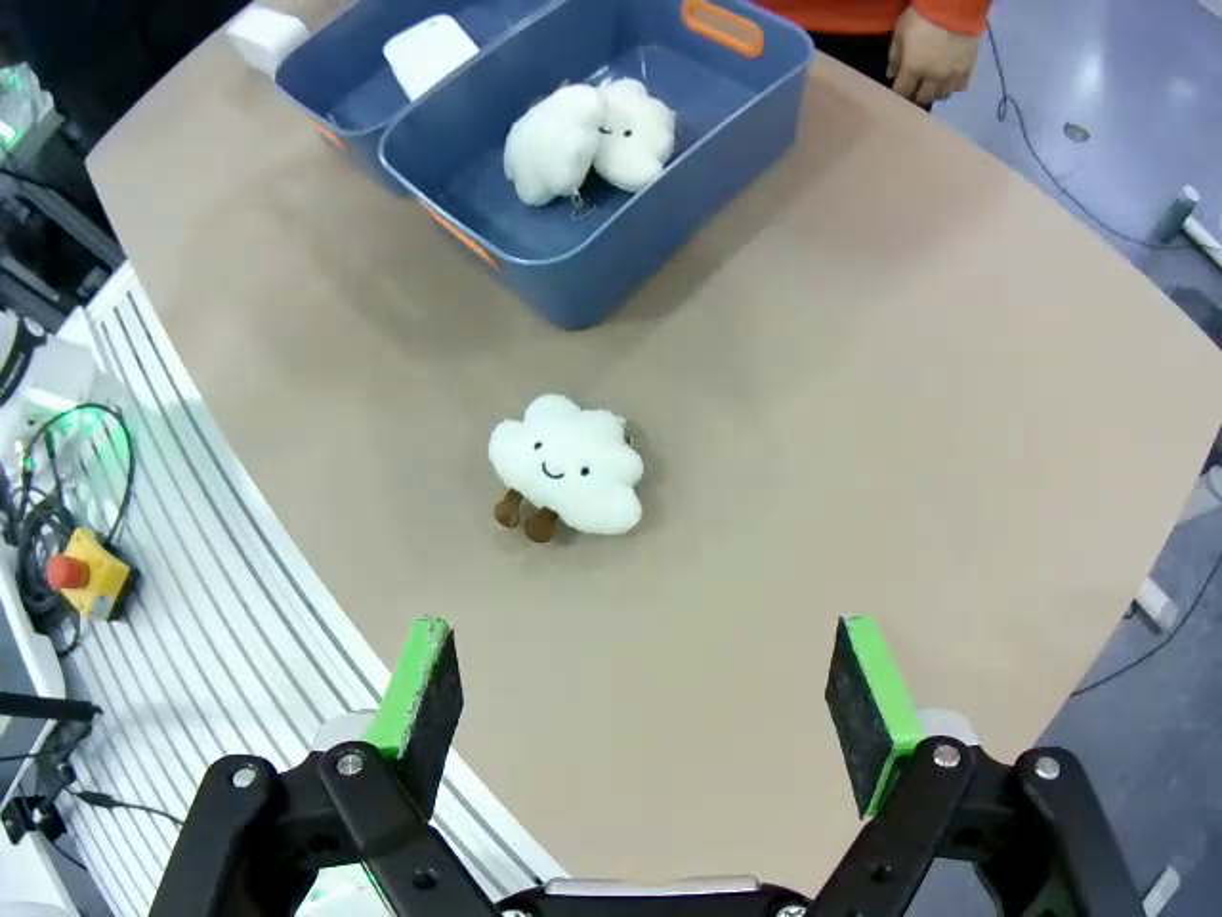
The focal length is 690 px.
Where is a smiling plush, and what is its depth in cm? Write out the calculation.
Pixel: (566, 459)
Opposite edges: (496, 472), (641, 458)
Apparent span = √((641 - 496)² + (472 - 458)²) = 146 px
Real span ≈ 8.8 cm
Depth = focal length · real span / apparent span = 690 · 8.8 / 146 = 41.6 cm
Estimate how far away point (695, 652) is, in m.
0.40
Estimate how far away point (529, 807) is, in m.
0.38
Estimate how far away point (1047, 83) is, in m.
1.56
